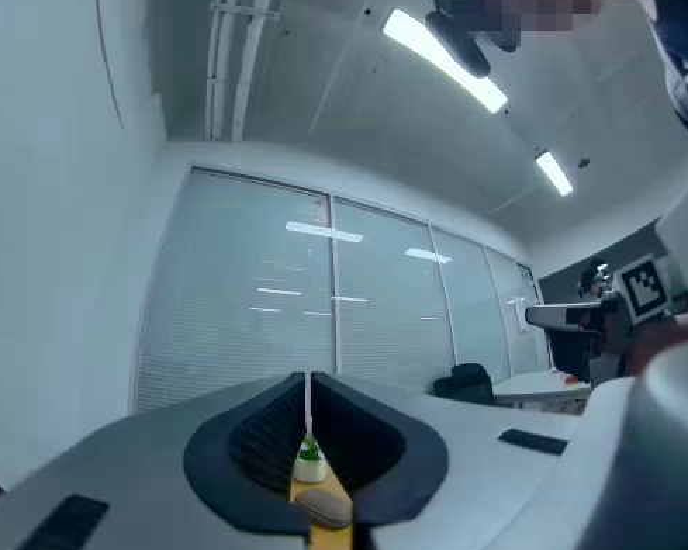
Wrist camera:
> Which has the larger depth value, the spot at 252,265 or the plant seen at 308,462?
the spot at 252,265
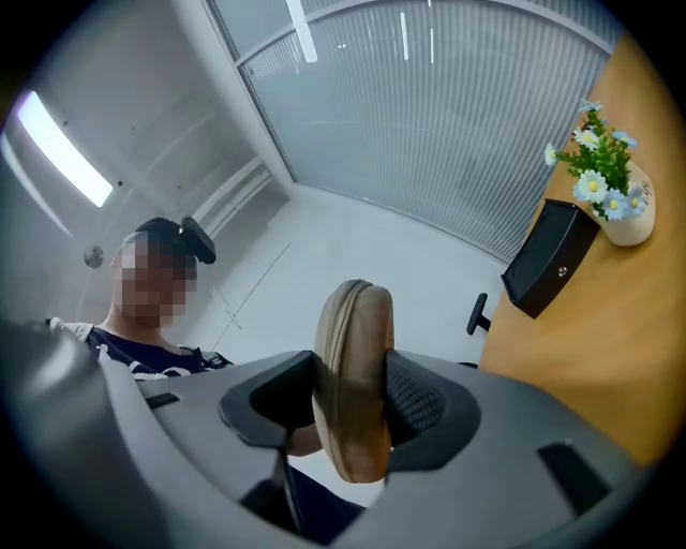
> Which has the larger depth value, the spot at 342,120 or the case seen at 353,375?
the spot at 342,120
